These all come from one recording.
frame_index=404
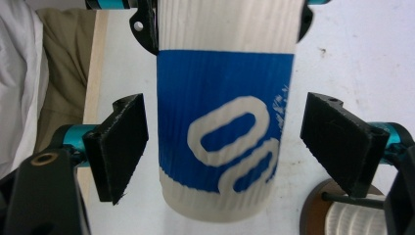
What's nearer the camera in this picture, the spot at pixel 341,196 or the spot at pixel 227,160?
the spot at pixel 227,160

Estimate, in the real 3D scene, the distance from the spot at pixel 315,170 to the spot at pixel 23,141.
roughly 318 mm

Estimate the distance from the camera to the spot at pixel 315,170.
roughly 227 mm

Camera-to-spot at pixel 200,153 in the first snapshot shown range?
roughly 77 mm

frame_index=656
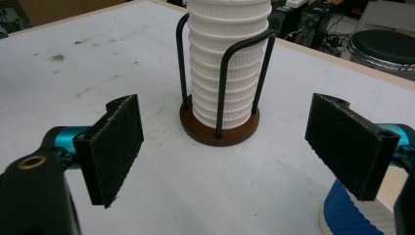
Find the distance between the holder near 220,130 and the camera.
roughly 244 mm

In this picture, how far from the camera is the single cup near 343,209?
roughly 156 mm

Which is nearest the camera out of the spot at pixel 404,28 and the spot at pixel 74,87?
the spot at pixel 74,87

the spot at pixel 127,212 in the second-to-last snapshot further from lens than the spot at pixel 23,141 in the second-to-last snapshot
no

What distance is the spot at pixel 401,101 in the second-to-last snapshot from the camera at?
roughly 269 mm

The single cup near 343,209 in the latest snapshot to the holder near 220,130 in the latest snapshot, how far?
roughly 134 mm

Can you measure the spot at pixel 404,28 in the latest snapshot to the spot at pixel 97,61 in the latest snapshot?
roughly 1916 mm

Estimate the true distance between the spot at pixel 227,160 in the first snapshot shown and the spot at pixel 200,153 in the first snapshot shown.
roughly 10 mm

